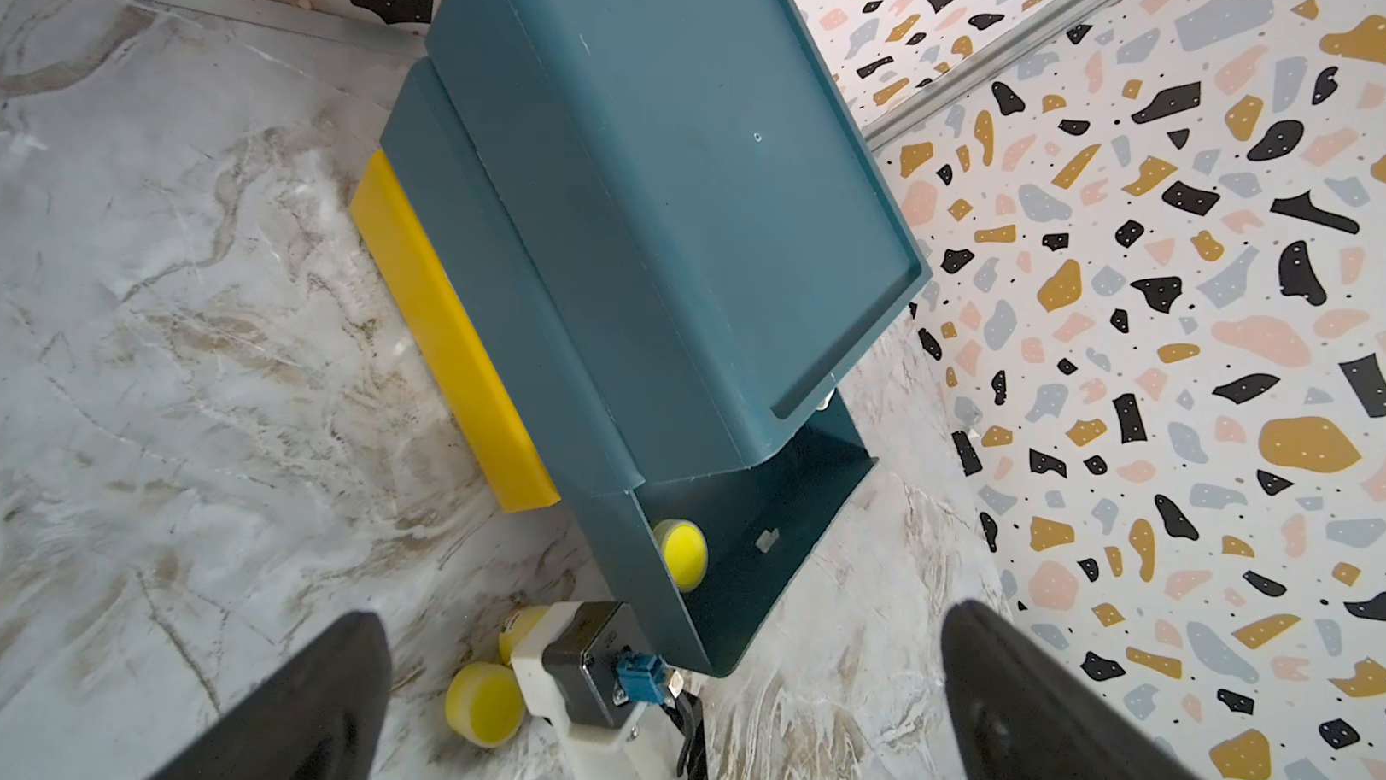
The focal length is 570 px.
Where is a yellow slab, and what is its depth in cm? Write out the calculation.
Position in the image: (447, 325)
Edge pixels: (363, 177), (534, 509)
Apparent size = √((534 − 363)² + (509 − 177)²) = 373 px
Real size ≈ 19.3 cm
Distance = focal length × real size / apparent size = 570 × 19.3 / 373 = 29.5 cm
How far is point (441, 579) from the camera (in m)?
0.330
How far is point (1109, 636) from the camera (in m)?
0.684
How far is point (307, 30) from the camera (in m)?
0.387
